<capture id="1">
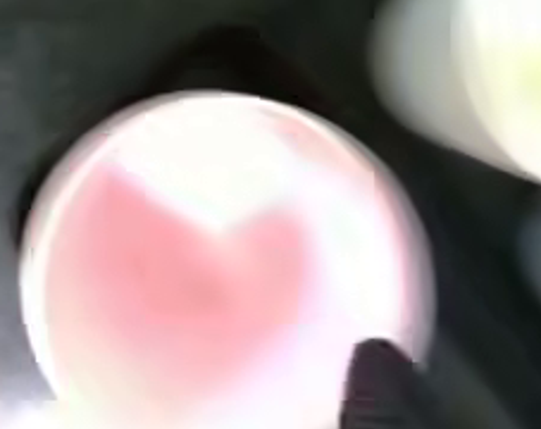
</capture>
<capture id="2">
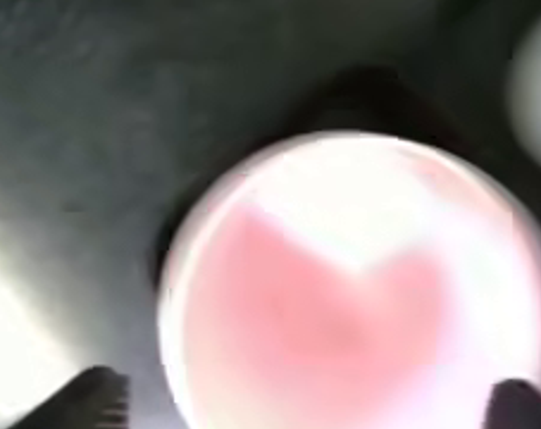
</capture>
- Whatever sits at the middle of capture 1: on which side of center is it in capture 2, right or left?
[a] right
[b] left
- [a]
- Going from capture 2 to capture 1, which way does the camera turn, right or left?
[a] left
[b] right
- [b]
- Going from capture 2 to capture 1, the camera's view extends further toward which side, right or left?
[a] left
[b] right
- [b]
